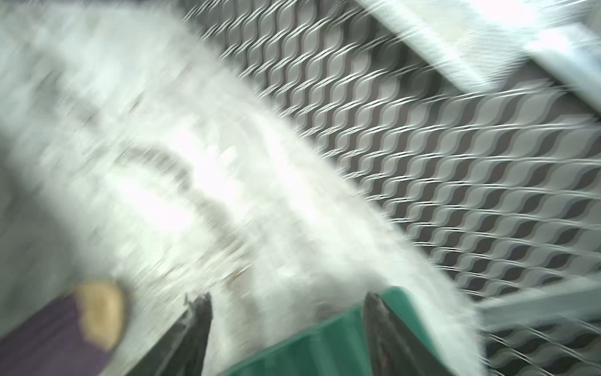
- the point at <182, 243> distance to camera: 30.9 centimetres
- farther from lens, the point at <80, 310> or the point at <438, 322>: the point at <438, 322>
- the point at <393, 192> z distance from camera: 57.8 centimetres
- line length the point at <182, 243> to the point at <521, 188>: 61.9 centimetres
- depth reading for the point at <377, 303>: 8.9 centimetres
